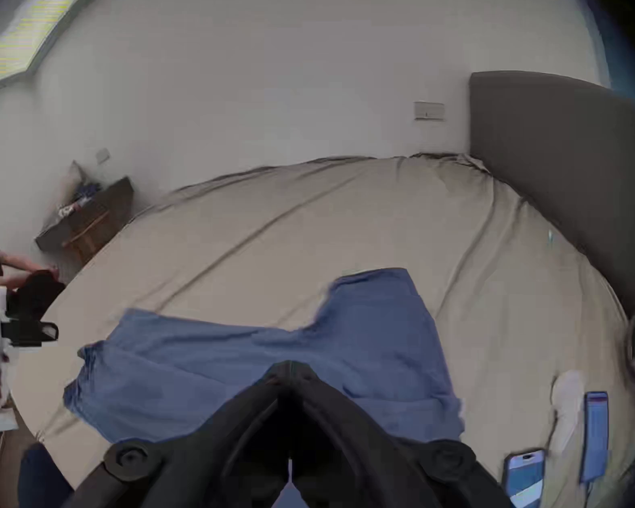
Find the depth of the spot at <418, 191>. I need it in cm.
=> About 73.2 cm.
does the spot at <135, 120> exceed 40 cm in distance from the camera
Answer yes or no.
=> Yes.
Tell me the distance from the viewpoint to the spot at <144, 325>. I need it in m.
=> About 0.390 m.
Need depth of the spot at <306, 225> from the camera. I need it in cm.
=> About 63.3 cm.
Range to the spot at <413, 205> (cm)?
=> About 65.3 cm.
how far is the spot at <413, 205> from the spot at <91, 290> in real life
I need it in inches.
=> About 44.4 in.
